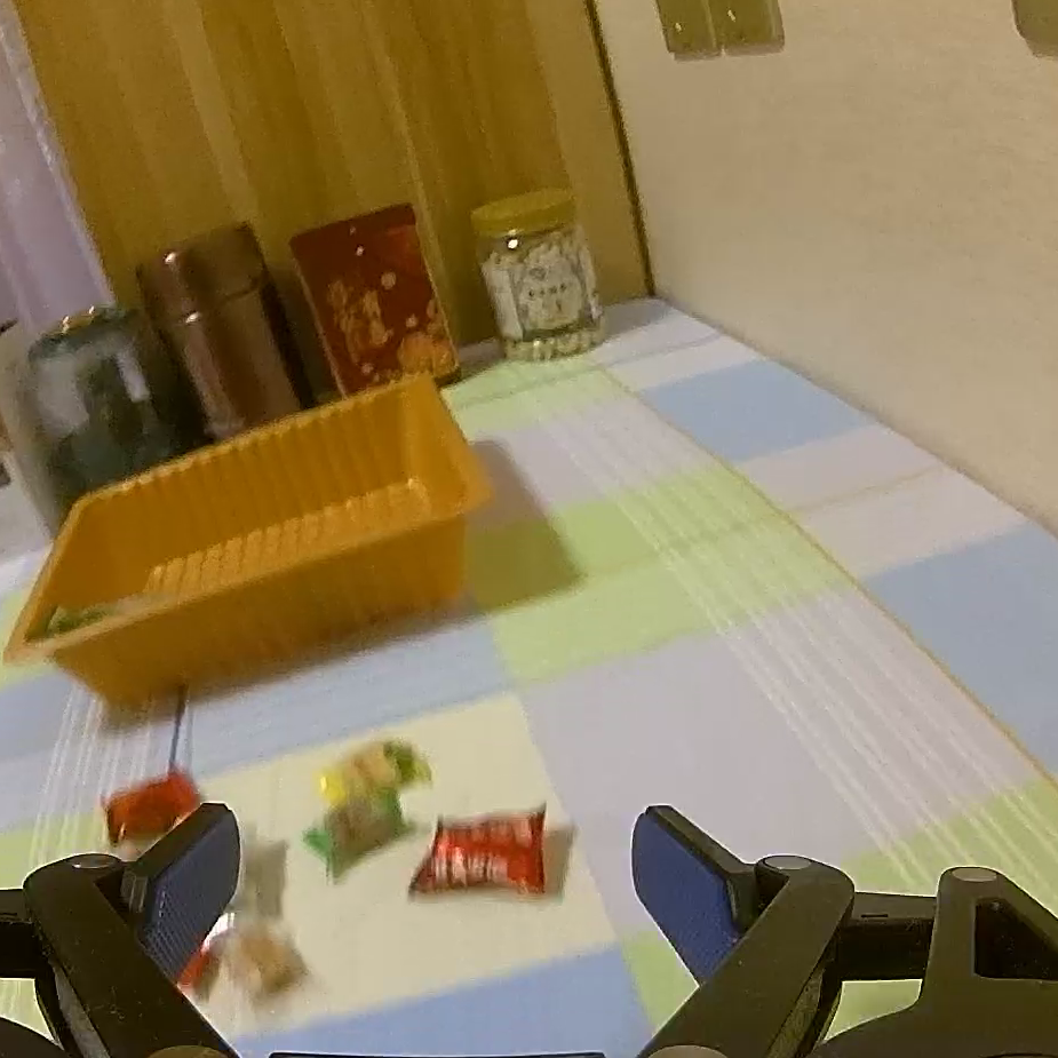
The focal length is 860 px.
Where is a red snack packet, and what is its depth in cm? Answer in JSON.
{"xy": [482, 851], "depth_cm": 29.8}
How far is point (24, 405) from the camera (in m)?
0.67
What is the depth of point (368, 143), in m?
0.69
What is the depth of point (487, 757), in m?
0.35
